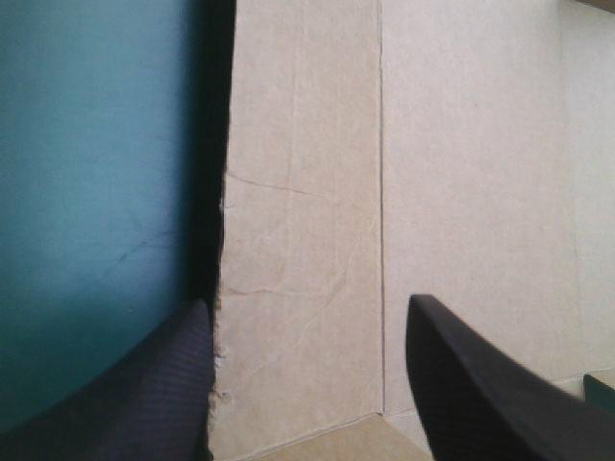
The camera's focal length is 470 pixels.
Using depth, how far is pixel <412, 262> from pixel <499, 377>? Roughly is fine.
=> 0.17 m.
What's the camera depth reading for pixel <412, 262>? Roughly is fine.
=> 0.24 m.
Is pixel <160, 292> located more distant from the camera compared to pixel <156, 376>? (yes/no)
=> Yes.
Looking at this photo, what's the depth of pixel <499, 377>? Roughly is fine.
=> 0.08 m.
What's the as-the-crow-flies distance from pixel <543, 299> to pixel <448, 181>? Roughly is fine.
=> 0.11 m.
